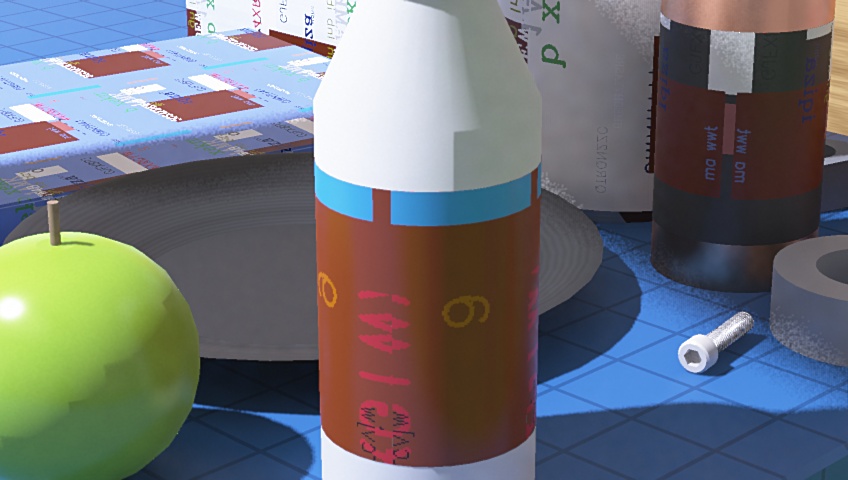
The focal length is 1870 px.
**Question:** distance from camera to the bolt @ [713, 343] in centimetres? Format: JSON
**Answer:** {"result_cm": 50.1}

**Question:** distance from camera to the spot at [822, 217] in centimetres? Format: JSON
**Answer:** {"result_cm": 62.1}

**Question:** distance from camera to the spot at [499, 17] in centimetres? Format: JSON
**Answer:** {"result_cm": 40.3}

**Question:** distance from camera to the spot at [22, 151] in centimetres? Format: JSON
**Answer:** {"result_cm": 64.6}

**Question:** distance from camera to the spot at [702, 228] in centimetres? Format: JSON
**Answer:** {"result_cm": 55.4}

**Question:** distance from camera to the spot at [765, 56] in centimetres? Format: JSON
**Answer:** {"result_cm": 53.2}

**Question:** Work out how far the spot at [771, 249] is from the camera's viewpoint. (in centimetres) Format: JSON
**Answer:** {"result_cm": 55.3}

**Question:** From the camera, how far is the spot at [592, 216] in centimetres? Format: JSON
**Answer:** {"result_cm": 61.5}

